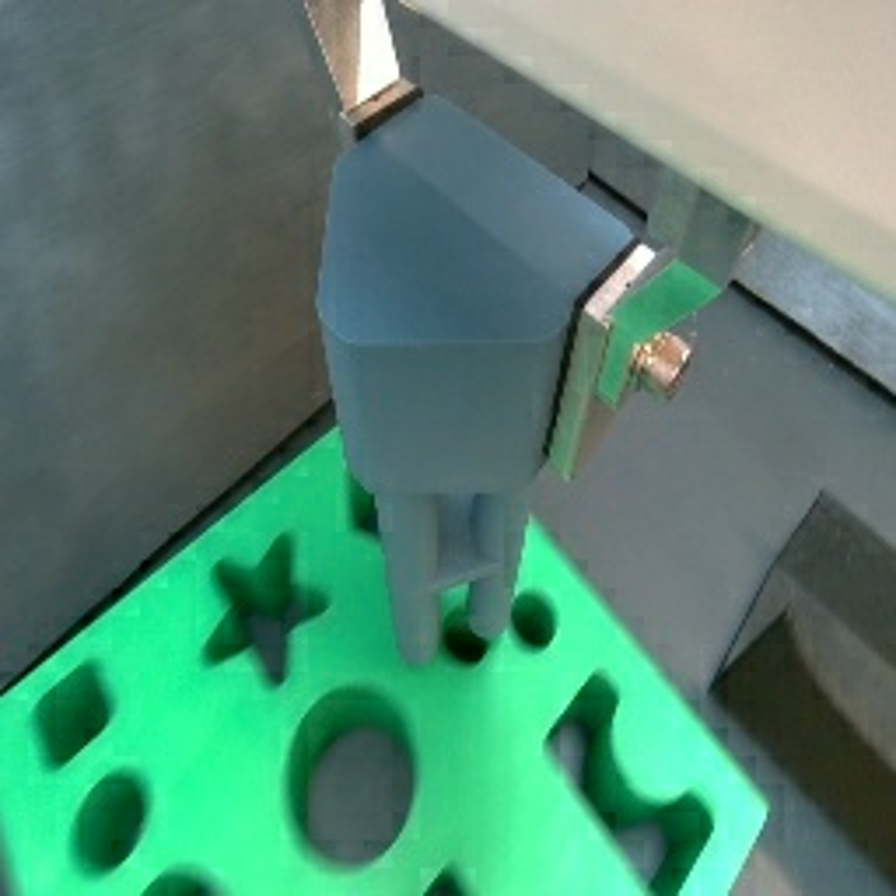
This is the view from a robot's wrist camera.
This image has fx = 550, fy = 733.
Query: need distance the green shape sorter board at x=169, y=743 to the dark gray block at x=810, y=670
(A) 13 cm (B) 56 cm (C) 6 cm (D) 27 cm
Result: (D)
